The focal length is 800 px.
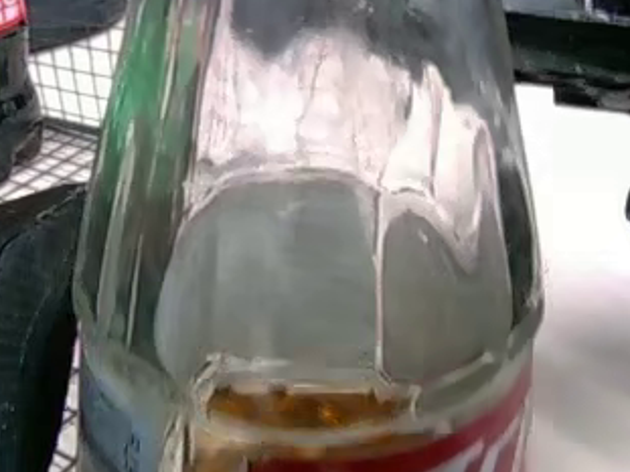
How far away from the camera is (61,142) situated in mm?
381

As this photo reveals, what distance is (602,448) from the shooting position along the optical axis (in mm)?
216

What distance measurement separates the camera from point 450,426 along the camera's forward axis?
0.238 feet

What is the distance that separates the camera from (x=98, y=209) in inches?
2.81

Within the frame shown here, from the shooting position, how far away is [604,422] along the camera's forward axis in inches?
8.80

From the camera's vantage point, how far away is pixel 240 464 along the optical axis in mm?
68

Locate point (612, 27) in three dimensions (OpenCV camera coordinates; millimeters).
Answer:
(56, -39, 147)

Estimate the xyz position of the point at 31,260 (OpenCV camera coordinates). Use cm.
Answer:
(-2.7, 0.2, 7.7)

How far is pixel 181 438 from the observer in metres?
0.070

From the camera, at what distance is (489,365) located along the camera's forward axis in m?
0.076

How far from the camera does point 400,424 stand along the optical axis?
70 mm
